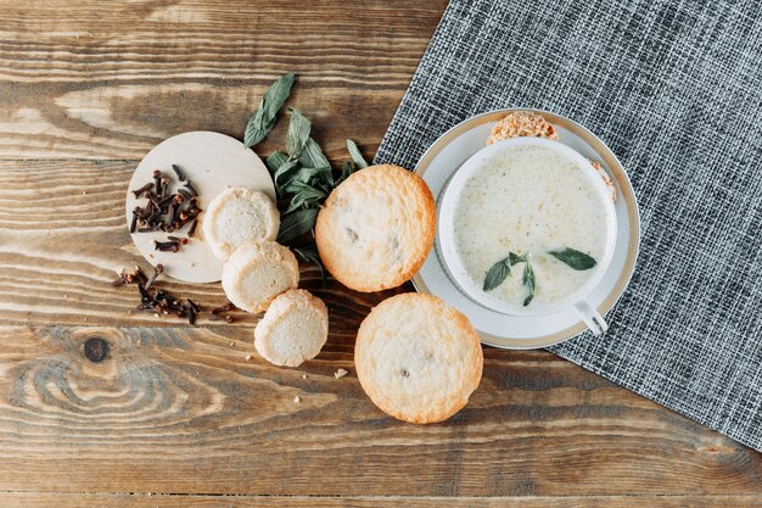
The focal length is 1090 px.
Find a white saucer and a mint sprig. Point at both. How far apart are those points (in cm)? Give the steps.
White saucer: pixel (547, 323), depth ≈ 68.9 cm
Mint sprig: pixel (298, 169), depth ≈ 71.6 cm
Offset in the image plane ≈ 18.7 cm
Depth offset = 71.6 − 68.9 = 2.7 cm
Total distance = √(offset in the image plane² + depth offset²) = √(18.7² + 2.7²) = 18.9 cm
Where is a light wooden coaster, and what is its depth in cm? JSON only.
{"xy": [208, 180], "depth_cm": 71.9}
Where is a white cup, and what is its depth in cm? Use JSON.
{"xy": [468, 279], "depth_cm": 65.2}
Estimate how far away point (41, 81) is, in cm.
73.5
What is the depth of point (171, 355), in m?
0.73
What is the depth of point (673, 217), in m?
0.72
